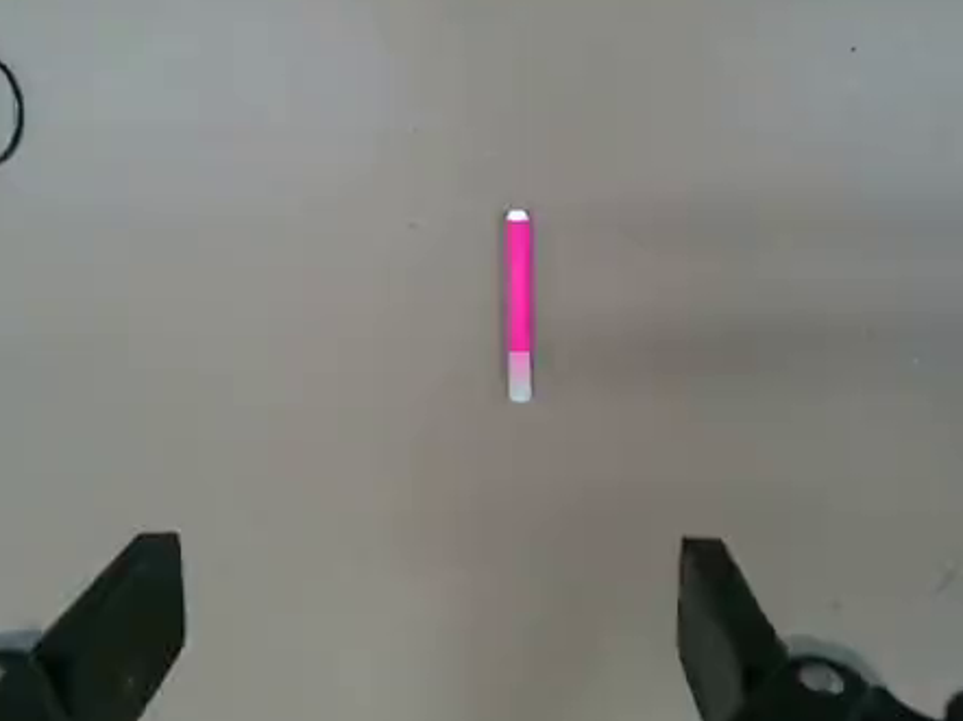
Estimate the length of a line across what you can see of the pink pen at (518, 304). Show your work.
True span ≈ 13.4 cm
Edges: (517, 210), (521, 401)
Span in pixels = sqrt((521 - 517)^2 + (401 - 210)^2) = 191 px
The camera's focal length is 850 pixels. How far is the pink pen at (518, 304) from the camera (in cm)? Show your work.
Distance from the camera = focal length * true span / span in pixels = 850 * 13.4 / 191 = 59.6 cm
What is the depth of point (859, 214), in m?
0.582
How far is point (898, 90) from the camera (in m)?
0.568
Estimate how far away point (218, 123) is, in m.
0.568
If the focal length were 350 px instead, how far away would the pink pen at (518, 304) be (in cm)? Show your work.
Distance from the camera = focal length * true span / span in pixels = 350 * 13.4 / 191 = 24.6 cm
